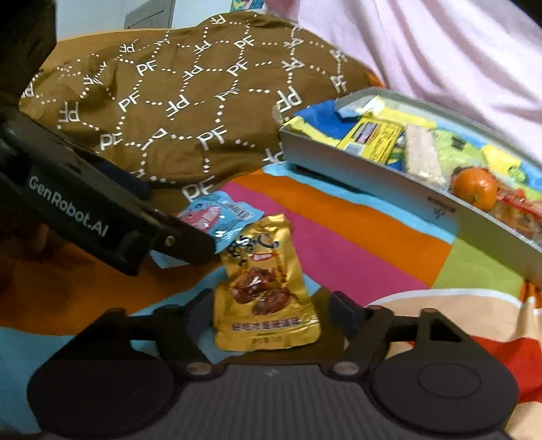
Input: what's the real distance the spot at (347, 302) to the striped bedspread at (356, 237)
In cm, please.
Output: 8.4
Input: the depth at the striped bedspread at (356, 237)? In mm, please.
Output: 183
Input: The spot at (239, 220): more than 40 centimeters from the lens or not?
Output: no
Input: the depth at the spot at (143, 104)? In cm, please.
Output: 26.7
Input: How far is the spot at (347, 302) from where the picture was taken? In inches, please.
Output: 4.3
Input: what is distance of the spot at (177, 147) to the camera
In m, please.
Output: 0.234
